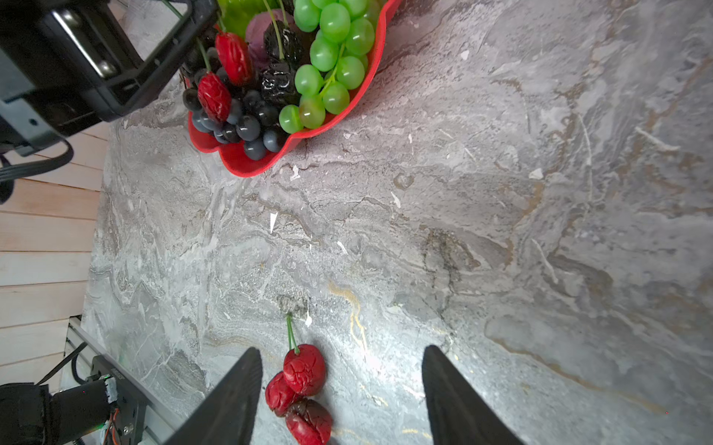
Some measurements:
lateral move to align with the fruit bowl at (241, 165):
0.08 m left
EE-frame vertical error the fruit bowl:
0.03 m up
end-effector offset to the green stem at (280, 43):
0.04 m left / 0.11 m up / 0.15 m forward
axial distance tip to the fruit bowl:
0.14 m
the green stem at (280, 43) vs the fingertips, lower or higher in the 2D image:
higher
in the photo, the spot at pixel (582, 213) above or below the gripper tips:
above
